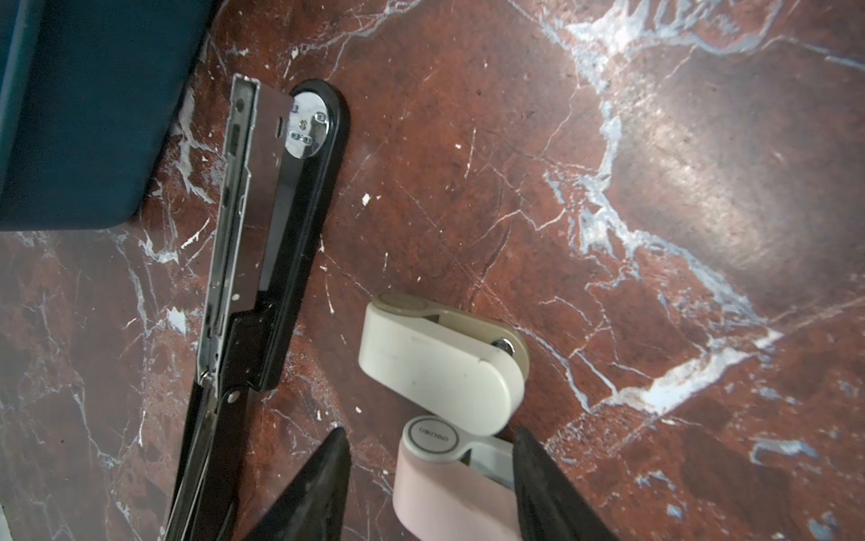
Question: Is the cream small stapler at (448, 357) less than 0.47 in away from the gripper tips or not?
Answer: no

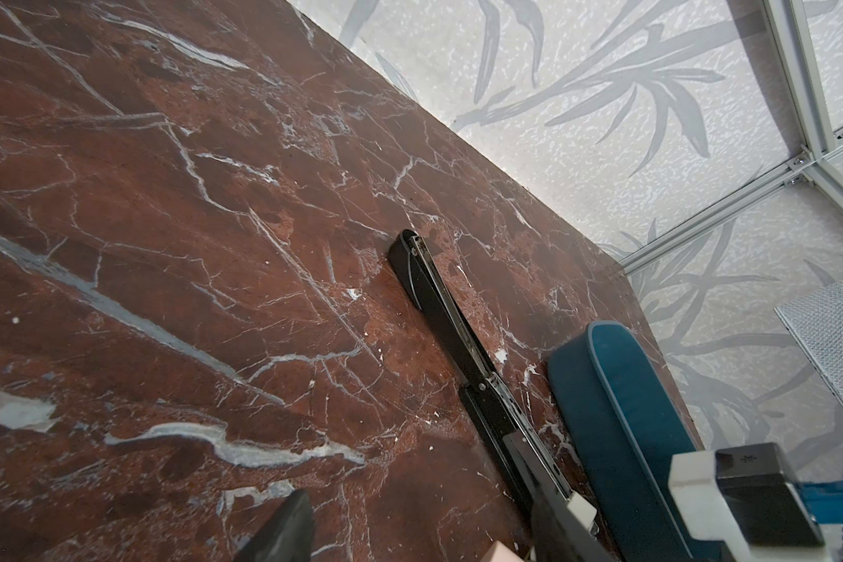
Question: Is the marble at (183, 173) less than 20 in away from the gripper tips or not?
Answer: yes

